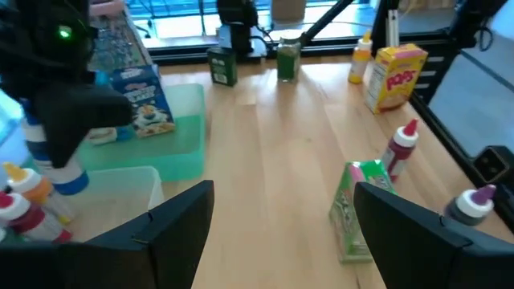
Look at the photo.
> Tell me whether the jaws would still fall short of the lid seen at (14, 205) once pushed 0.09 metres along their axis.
Yes
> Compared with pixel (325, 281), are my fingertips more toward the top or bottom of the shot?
The fingertips are nearer the top of the shot than pixel (325, 281).
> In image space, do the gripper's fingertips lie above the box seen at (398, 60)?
No.
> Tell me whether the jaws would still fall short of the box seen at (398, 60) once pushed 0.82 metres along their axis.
No
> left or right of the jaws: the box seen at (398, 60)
Right!
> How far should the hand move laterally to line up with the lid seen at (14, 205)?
Close to 28 centimetres to the left.
